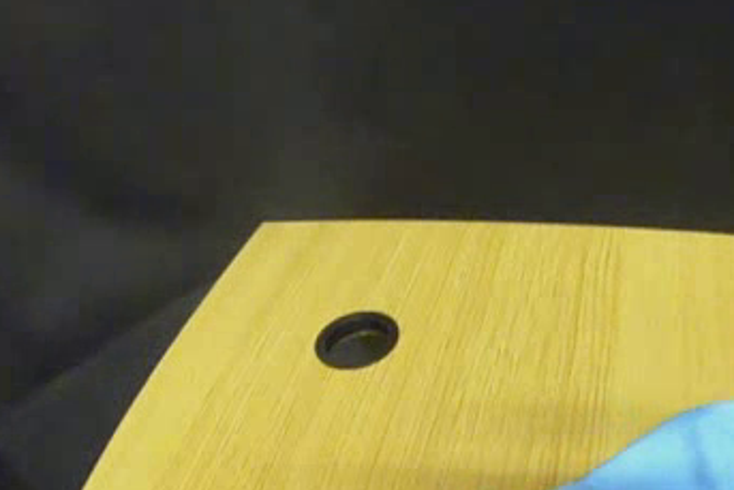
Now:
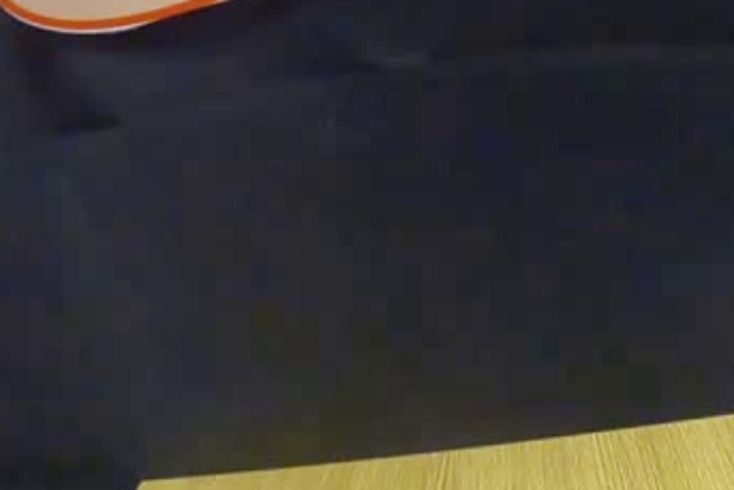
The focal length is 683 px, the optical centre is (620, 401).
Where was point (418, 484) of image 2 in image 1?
[581, 261]
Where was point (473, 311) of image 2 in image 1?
[702, 90]
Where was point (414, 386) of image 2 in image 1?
[610, 156]
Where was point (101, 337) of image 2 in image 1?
[272, 60]
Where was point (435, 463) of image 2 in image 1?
[601, 243]
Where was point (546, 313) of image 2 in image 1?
out of view
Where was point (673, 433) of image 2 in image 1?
out of view
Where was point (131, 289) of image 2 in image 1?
[324, 11]
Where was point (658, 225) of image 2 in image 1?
out of view
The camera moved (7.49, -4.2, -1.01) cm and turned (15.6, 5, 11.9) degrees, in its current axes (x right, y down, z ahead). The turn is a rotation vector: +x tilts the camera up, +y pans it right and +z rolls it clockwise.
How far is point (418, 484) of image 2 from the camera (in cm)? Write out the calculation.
In image 1: (581, 261)
Lens distortion: too large to triangulate
Depth by eye ≈ 50.8 cm
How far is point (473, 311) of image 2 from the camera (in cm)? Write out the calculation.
In image 1: (702, 90)
Lens distortion: too large to triangulate
Depth by eye ≈ 42.6 cm
